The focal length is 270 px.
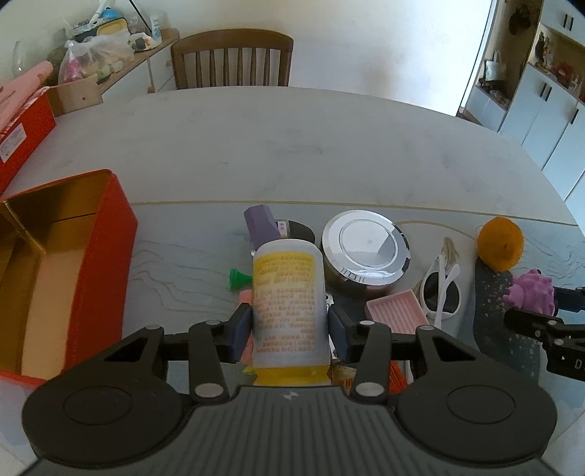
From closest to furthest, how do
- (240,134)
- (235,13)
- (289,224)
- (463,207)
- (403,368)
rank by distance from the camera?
1. (403,368)
2. (289,224)
3. (463,207)
4. (240,134)
5. (235,13)

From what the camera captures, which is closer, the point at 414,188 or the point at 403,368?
the point at 403,368

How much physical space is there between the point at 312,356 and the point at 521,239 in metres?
0.24

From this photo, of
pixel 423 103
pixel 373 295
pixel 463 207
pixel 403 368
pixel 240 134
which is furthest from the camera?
pixel 423 103

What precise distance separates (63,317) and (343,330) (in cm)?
23.6

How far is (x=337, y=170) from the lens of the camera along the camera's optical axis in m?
0.30

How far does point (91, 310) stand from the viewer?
0.460 feet

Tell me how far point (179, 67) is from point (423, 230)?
3.343 ft

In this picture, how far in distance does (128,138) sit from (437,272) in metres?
0.43

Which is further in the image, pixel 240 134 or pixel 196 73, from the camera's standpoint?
pixel 196 73

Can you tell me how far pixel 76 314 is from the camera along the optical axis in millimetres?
123

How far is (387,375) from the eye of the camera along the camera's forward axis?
6.4cm

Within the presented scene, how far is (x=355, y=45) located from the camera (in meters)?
0.86

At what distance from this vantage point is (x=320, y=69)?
0.95 metres

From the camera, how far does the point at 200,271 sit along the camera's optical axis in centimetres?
21.6

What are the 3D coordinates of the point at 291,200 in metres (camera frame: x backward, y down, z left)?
(-0.270, -0.043, -0.002)

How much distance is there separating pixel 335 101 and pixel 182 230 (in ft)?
1.11

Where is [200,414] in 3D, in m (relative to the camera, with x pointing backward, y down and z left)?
(-0.051, 0.038, 0.020)

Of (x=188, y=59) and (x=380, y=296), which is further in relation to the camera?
(x=188, y=59)

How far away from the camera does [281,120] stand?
366mm

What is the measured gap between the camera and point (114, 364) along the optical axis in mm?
62

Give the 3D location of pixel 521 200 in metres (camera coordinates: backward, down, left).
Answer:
(-0.314, -0.069, -0.370)

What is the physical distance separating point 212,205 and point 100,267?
0.13m
